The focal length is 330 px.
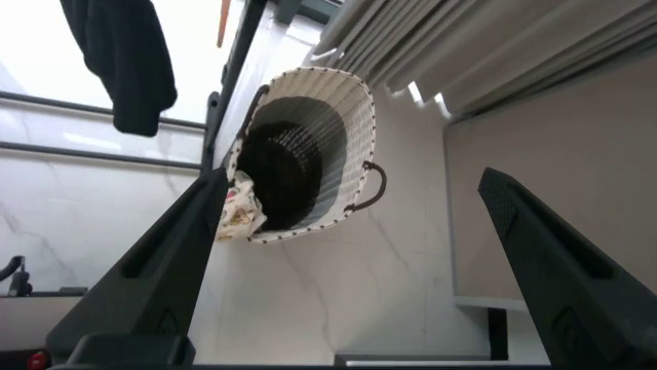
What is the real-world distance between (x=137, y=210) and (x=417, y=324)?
1093 mm

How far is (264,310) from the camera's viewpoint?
108.4cm

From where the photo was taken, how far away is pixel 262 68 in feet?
4.14

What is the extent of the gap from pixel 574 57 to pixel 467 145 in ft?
1.58

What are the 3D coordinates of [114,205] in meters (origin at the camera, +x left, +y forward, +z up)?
(0.617, 0.964, -0.063)

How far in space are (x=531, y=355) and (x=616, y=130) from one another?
2.913 feet

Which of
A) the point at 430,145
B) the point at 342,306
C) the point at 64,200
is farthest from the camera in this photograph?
the point at 430,145

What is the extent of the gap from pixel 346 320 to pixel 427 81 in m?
1.01

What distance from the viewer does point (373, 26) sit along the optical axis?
114.1cm

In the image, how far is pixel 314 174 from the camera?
112.8 cm

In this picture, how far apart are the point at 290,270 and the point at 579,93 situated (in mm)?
1170

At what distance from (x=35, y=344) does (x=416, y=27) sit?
4.330ft

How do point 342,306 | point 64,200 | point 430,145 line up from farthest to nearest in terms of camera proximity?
point 430,145 > point 342,306 > point 64,200

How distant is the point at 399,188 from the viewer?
4.609ft

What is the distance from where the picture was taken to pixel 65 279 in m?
0.88

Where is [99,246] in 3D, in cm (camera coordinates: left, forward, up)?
(63.9, 92.7, -17.6)

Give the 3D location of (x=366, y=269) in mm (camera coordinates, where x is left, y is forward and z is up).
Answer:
(-152, 1269, -327)

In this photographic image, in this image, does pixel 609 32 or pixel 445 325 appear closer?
pixel 609 32

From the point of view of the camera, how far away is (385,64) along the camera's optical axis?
129.7 centimetres

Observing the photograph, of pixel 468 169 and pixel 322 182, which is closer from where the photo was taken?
pixel 322 182

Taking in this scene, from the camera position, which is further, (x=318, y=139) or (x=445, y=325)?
(x=445, y=325)

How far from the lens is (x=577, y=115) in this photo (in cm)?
113.6

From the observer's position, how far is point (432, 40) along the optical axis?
1.17 metres
